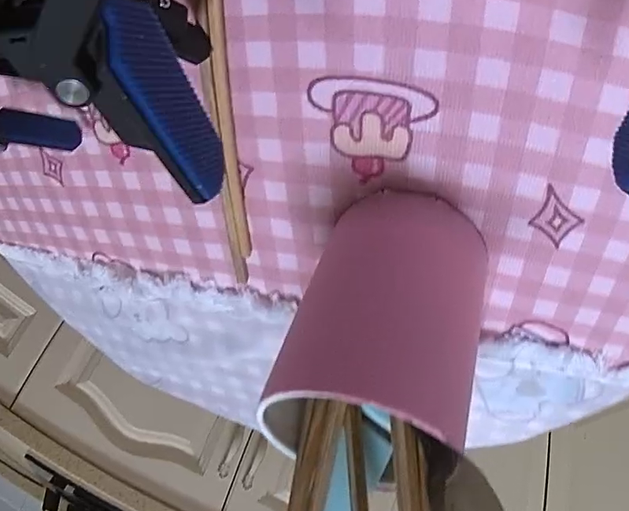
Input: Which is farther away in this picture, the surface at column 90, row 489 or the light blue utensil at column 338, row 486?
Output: The surface at column 90, row 489
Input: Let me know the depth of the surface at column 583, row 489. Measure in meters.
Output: 0.98 m
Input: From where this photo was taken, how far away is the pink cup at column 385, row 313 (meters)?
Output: 0.17 m
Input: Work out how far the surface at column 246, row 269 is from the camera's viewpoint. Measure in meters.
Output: 0.30 m
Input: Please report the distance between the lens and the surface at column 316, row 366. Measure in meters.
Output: 0.16 m
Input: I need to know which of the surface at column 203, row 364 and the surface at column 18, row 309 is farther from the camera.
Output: The surface at column 18, row 309
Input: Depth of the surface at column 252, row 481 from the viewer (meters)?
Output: 0.79 m
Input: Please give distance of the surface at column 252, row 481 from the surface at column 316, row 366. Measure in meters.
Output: 0.74 m
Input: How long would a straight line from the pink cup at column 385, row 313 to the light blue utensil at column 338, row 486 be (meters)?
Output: 0.08 m
